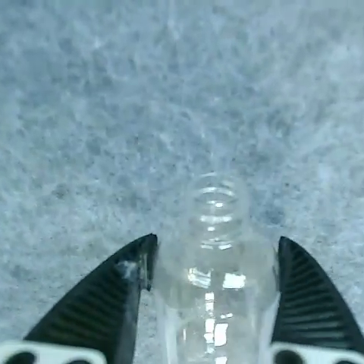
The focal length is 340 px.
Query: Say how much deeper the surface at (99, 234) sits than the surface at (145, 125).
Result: 0.028 m
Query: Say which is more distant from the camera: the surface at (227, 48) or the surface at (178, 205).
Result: the surface at (178, 205)
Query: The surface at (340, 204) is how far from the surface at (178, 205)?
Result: 0.055 m
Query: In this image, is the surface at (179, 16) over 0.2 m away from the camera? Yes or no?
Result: no
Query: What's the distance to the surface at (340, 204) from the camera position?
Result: 0.114 m
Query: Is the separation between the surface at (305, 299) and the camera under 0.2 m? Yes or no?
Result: yes
